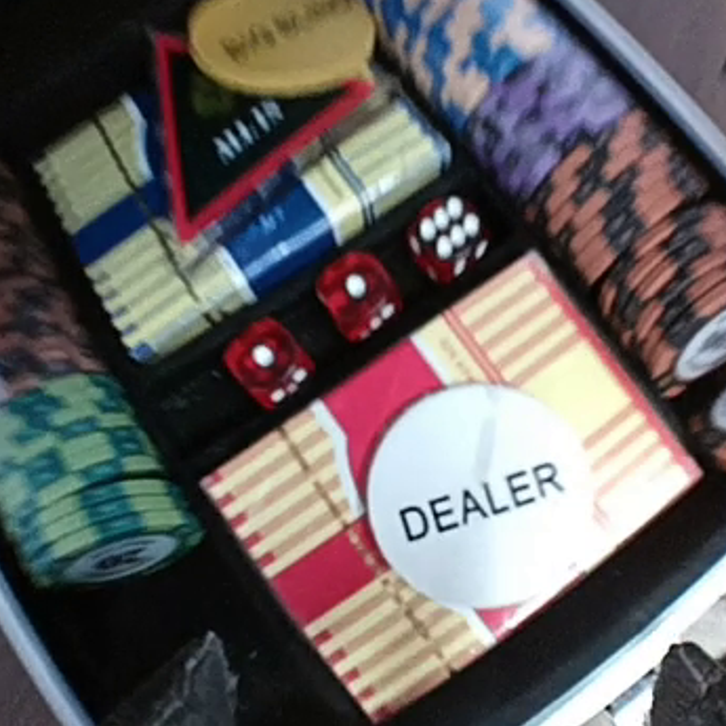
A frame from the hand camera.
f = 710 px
* **the white dealer disc at column 480, row 497 grip opening:** 5 centimetres
* **measured distance the red-yellow card box at column 293, row 495 to the white dealer disc at column 480, row 497:** 4 centimetres
